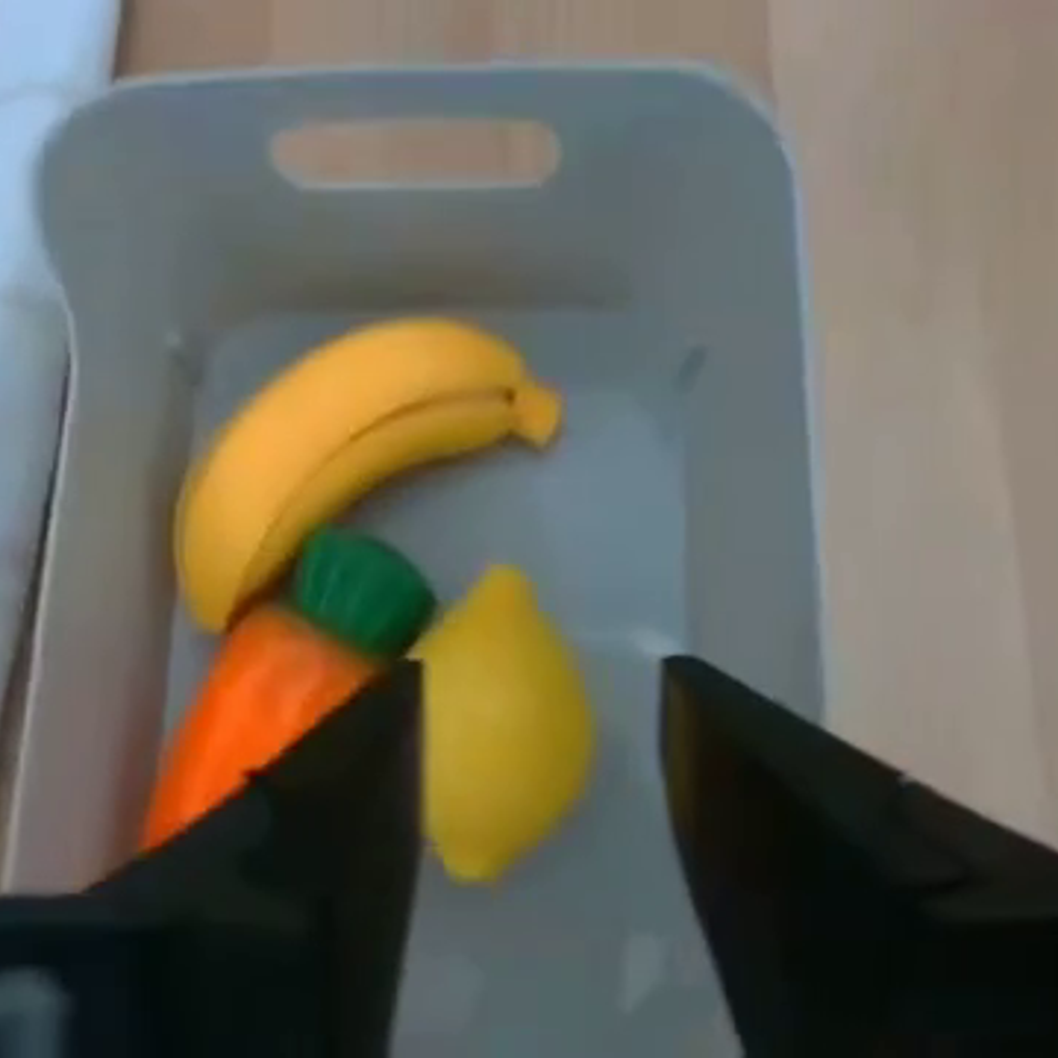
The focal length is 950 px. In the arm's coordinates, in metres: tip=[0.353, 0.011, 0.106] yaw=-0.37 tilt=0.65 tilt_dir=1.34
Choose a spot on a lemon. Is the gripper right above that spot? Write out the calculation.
Lemon: at (504, 721)
Going straight down, the gripper lands at: (546, 741)
Error right in the picture ≈ -0.008 m
Error up in the picture ≈ 0.003 m
Picture right, in the arm's axes = (cos(yaw), sin(yaw)) = (cos(-0.37), sin(-0.37)) = (0.932, -0.362)
Picture up, in the arm's axes = (-sin(yaw), cos(yaw)) = (0.362, 0.932)
Move = error right × picture right + error up × picture up = -0.008 × (0.932, -0.362) + 0.003 × (0.362, 0.932) = (-0.006, 0.006) m
Target = tip + move = (0.353, 0.011) + (-0.006, 0.006) = (0.347, 0.017) m
Length of the move = √((-0.006)² + 0.006²) = 0.008 m
Lined up (within 0.02 m)? 0.008 < 0.02, so yes
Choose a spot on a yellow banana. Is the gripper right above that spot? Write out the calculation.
Yellow banana: at (342, 442)
Going straight down, the gripper lands at: (546, 741)
Error right in the picture ≈ -0.042 m
Error up in the picture ≈ 0.063 m
Picture right, in the arm's axes = (cos(yaw), sin(yaw)) = (cos(-0.37), sin(-0.37)) = (0.932, -0.362)
Picture up, in the arm's axes = (-sin(yaw), cos(yaw)) = (0.362, 0.932)
Move = error right × picture right + error up × picture up = -0.042 × (0.932, -0.362) + 0.063 × (0.362, 0.932) = (-0.016, 0.074) m
Target = tip + move = (0.353, 0.011) + (-0.016, 0.074) = (0.337, 0.085) m
Length of the move = √((-0.016)² + 0.074²) = 0.076 m
Lined up (within 0.02 m)? 0.076 ≥ 0.02, so no
